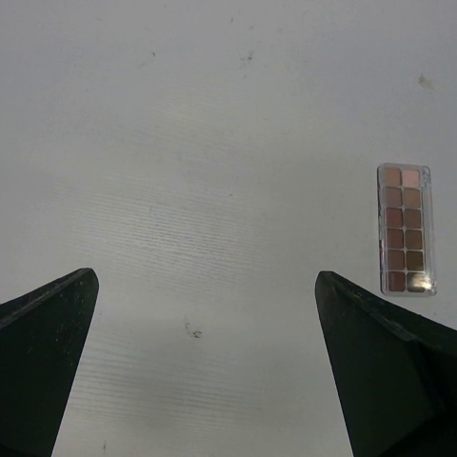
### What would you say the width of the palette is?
The palette has a width of 0.052 m.

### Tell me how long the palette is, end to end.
At full length, the palette measures close to 0.127 m.

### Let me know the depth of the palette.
The camera's distance to the palette comes out to 0.362 m.

